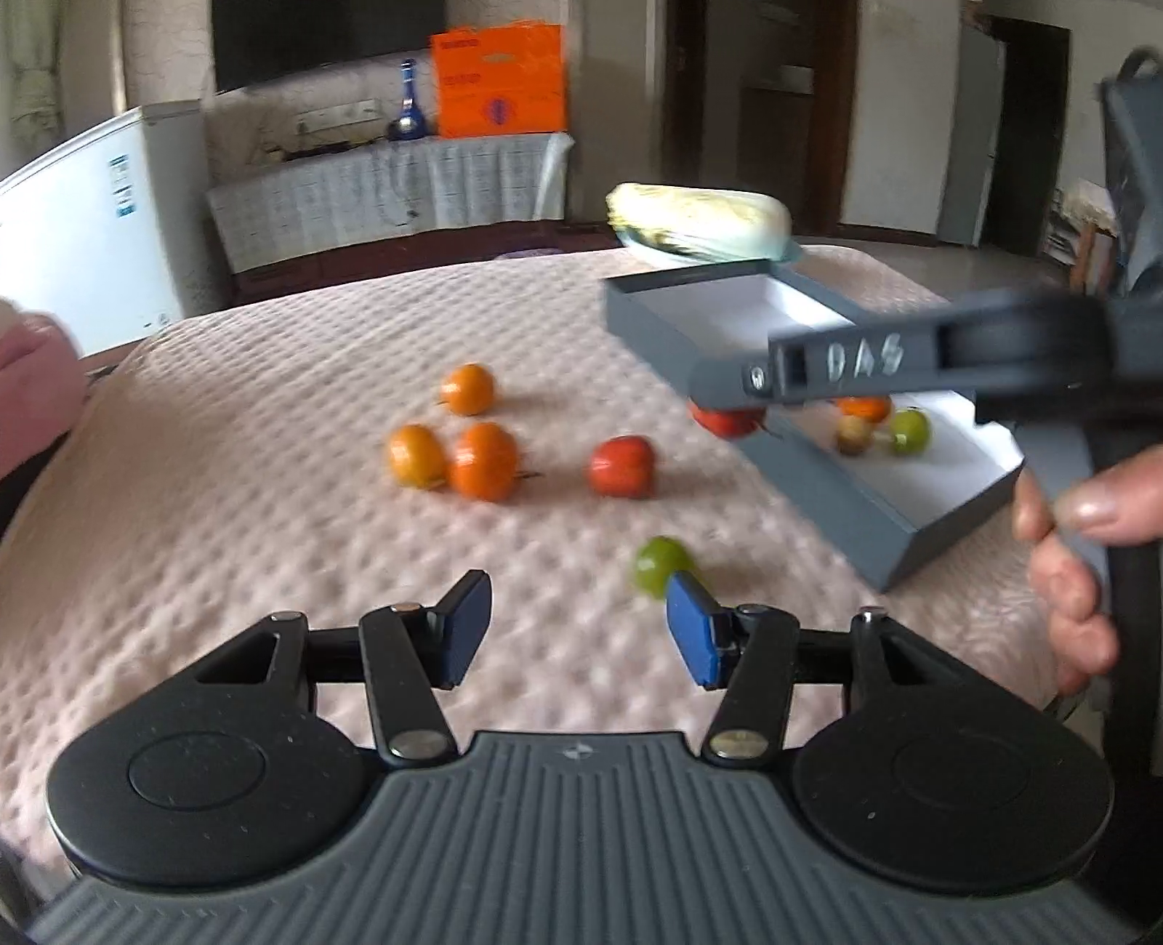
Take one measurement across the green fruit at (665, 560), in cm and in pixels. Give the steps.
Actual size ≈ 2.6 cm
Opposite edges: (637, 585), (683, 545)
Size in the image = √((683 - 637)² + (585 - 545)²) = 61 px
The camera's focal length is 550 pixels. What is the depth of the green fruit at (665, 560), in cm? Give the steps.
Distance = focal length · actual size / size in the image = 550 · 2.6 / 61 = 23.4 cm
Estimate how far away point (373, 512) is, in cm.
26.9
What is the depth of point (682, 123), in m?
2.98
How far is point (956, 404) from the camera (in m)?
0.32
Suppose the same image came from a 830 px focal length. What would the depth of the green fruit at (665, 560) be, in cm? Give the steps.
Distance = focal length · actual size / size in the image = 830 · 2.6 / 61 = 35.4 cm
